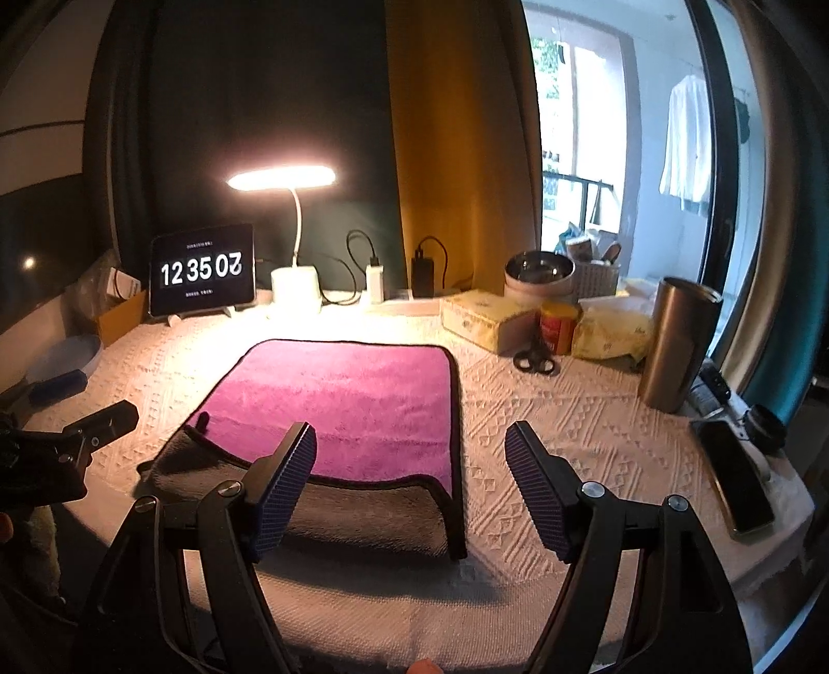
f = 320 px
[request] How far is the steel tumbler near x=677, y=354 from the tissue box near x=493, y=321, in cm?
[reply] 24.9 cm.
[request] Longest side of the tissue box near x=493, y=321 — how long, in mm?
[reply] 149 mm.
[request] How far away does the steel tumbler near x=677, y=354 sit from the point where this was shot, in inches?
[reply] 10.5 in.
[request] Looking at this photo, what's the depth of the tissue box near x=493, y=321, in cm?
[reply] 42.3 cm.
